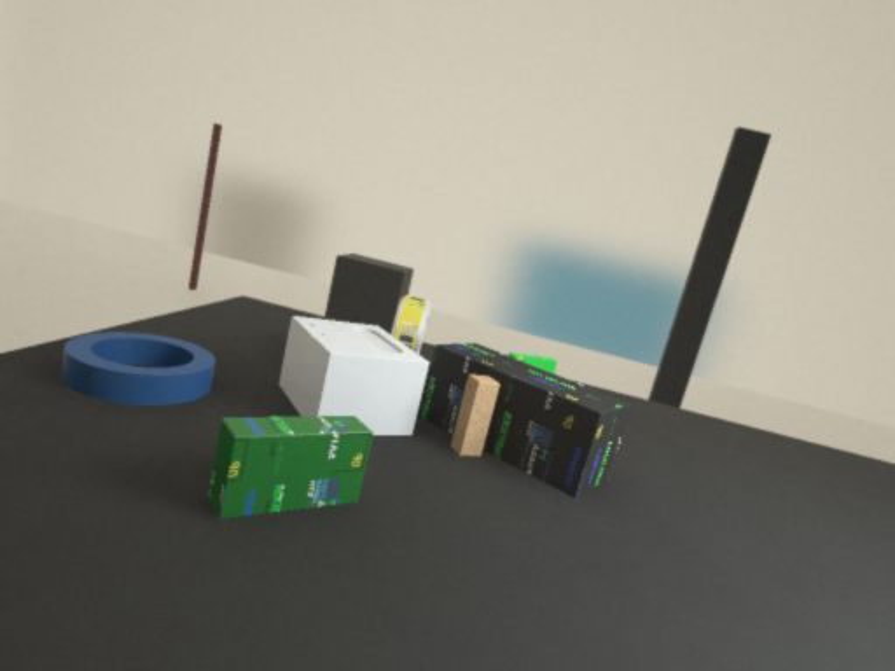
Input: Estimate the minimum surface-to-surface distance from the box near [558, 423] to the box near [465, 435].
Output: 0.006 m
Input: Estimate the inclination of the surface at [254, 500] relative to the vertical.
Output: 0 degrees
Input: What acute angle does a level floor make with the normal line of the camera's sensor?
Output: 11 degrees
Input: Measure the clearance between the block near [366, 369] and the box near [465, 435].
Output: 0.035 m
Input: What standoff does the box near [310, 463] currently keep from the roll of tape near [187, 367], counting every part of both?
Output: 0.138 m
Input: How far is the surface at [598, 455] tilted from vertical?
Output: 0 degrees
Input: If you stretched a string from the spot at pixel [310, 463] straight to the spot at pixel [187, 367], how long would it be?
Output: 0.185 m
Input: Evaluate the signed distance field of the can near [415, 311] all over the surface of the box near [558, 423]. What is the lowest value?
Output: 0.102 m
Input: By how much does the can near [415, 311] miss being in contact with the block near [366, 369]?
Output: 0.090 m
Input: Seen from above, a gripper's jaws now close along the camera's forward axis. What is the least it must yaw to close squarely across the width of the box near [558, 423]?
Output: 39 degrees
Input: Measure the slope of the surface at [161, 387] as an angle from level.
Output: 90 degrees
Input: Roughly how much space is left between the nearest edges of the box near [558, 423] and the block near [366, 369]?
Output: 0.028 m
